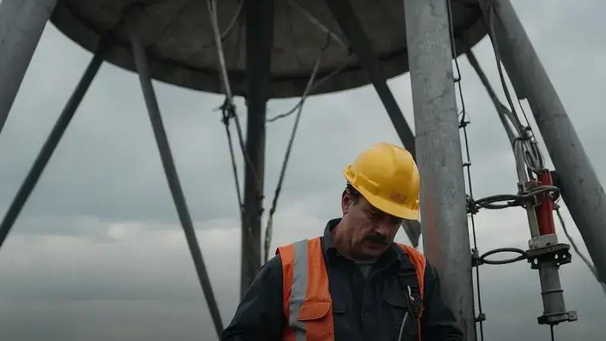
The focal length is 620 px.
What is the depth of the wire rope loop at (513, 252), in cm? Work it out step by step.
Opposite edges: (478, 258), (526, 253)
True span ≈ 30.8 cm
Span in the image = √((526 - 478)² + (258 - 253)²) = 48 px
Distance from the camera = focal length × true span / span in the image = 620 × 30.8 / 48 = 397.8 cm
